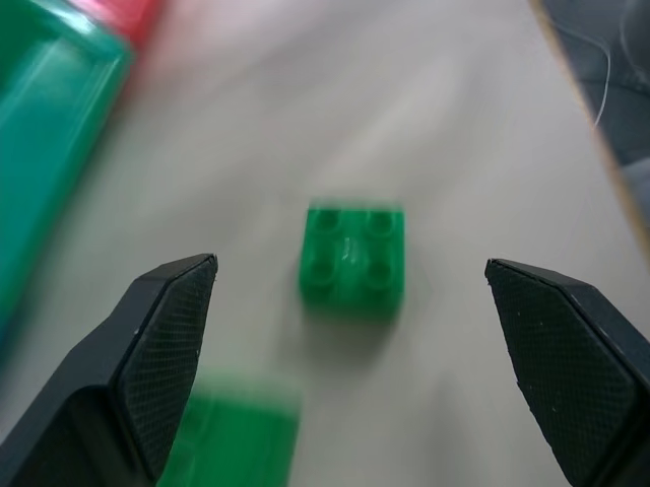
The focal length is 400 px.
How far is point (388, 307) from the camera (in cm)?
13.1
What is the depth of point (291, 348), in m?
0.133
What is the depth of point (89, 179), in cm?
18.1
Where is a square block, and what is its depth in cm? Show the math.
Location: (351, 258)
Edges: (350, 317), (353, 208)
Span in pixels = √((353 − 350)² + (317 − 208)²) = 109 px
Physical span ≈ 3.8 cm
Distance = focal length × physical span / span in pixels = 400 × 3.8 / 109 = 13.9 cm
